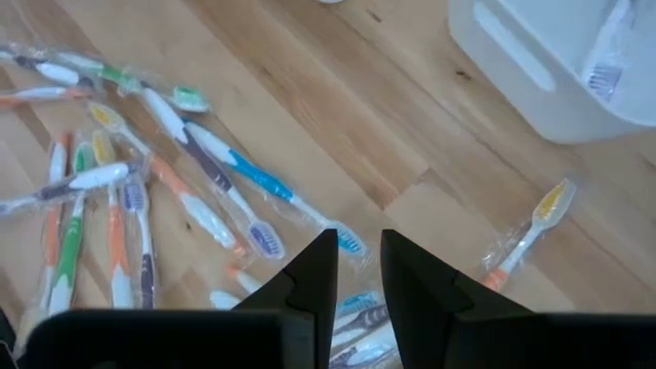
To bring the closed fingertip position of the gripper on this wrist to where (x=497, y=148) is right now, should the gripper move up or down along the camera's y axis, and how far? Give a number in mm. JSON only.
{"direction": "up", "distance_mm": 43}

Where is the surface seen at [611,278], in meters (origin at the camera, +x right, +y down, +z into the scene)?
(0.164, 0.053, 0.191)

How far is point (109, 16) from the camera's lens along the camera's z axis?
12.03 inches

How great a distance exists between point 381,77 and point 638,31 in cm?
14.6

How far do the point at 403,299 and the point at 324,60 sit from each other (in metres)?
0.21

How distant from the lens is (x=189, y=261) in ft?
0.86

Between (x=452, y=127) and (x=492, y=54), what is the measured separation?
51 millimetres

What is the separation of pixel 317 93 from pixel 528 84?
0.14 m

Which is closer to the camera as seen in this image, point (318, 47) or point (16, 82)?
point (318, 47)

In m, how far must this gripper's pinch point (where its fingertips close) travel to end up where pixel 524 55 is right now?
0.12

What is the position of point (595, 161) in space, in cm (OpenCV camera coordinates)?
(16.0, -1.5, 19.8)

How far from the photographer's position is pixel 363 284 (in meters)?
0.23

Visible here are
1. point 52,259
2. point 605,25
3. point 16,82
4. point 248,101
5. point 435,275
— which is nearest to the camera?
point 435,275

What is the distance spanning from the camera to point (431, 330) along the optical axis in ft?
0.22

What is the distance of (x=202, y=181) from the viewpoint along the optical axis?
262 mm

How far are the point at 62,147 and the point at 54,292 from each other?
0.13m

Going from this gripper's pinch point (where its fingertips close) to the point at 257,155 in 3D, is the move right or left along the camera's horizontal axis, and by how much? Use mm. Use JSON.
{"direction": "left", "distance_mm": 65}

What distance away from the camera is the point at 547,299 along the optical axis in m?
0.20

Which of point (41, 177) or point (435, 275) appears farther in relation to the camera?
point (41, 177)

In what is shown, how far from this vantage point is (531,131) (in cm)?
20.9

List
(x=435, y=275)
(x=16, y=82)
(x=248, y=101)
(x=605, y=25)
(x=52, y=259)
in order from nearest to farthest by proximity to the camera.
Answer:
(x=435, y=275) → (x=605, y=25) → (x=248, y=101) → (x=52, y=259) → (x=16, y=82)

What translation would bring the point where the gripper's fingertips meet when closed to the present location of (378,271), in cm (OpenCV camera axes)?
(2.3, 3.9, 11.5)

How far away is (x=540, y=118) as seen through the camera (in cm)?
18.8

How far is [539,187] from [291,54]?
19.5 cm

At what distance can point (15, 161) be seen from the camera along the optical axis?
319 mm

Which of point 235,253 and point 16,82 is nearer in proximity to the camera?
point 235,253

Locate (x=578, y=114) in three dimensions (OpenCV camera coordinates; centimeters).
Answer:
(11.5, -3.3, 15.2)
